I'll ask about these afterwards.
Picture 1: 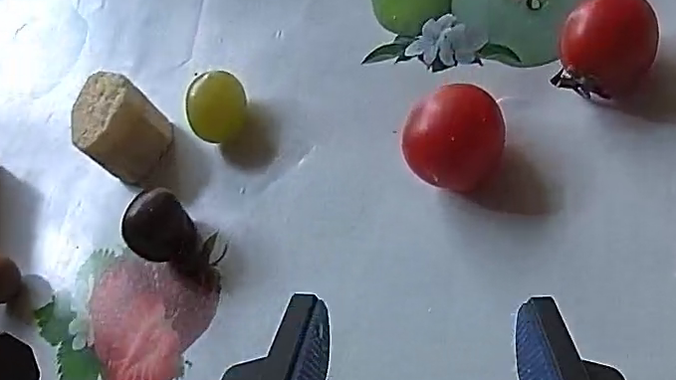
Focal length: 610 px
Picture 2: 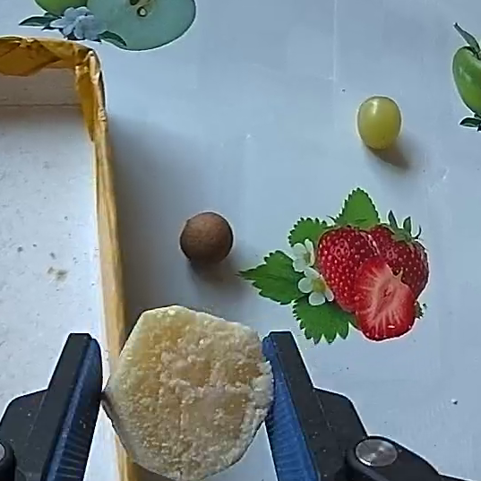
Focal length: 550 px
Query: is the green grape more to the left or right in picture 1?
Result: left
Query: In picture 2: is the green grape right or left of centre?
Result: right
